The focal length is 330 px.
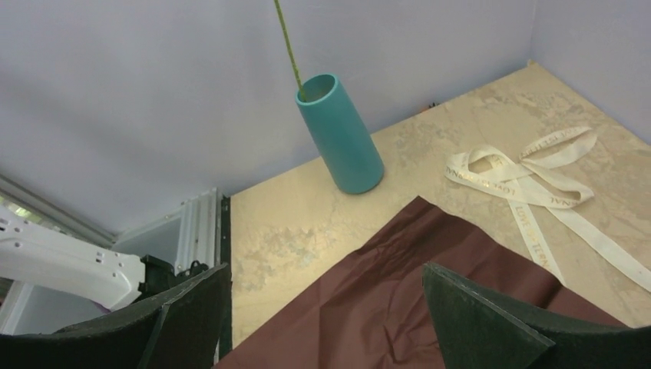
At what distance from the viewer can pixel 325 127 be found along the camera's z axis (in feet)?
1.656

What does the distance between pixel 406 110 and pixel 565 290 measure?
45.2 centimetres

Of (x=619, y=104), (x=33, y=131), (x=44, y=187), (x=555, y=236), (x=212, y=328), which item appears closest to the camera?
(x=212, y=328)

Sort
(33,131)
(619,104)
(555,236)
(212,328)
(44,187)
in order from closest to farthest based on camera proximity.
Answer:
(212,328)
(555,236)
(619,104)
(33,131)
(44,187)

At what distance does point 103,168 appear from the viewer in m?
0.674

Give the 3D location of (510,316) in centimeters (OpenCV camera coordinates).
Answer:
(4.3, 3.1, 8.0)

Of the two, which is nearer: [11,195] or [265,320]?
[265,320]

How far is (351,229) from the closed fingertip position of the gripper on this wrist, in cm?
44.1

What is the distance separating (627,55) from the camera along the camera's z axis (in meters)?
0.471

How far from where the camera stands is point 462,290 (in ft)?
0.339

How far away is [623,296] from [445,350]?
0.414 metres

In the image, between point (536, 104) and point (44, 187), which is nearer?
point (536, 104)

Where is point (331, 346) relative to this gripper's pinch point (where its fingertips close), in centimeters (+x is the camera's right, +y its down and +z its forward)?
(0.2, 18.8, 32.7)

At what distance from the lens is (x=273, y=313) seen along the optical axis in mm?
542

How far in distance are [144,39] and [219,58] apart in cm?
11.5

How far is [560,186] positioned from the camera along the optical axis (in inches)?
19.41

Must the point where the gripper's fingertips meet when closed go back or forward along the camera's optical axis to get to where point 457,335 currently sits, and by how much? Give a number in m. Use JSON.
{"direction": "back", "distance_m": 0.038}

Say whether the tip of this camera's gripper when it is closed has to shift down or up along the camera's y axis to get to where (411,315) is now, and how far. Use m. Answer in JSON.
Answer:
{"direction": "down", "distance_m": 0.137}

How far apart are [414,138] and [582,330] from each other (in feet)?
2.038

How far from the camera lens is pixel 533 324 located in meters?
0.072

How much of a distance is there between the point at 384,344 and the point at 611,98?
0.520m

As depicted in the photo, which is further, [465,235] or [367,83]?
[367,83]

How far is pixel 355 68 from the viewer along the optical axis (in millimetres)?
629

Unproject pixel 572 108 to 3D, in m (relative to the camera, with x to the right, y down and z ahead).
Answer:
(0.419, -0.140, 0.573)

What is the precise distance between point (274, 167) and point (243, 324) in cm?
34.7

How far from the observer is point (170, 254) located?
0.706 m

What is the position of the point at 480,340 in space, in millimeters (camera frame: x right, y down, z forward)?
(41, 42, 91)
